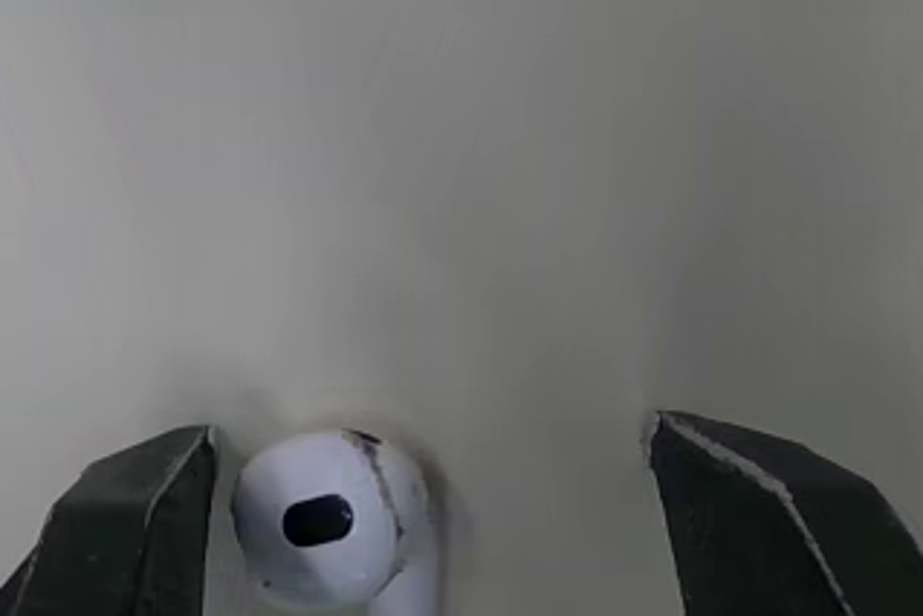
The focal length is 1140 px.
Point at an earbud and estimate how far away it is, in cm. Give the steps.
Pixel: (331, 507)
Edge pixels: (280, 606), (438, 559)
Size in pixels = √((438 - 280)² + (606 - 559)²) = 165 px
Actual size ≈ 1.5 cm
Depth = focal length × actual size / size in pixels = 1140 × 1.5 / 165 = 10.4 cm
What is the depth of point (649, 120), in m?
0.09
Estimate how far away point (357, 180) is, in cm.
9.7
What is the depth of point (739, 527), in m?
0.09
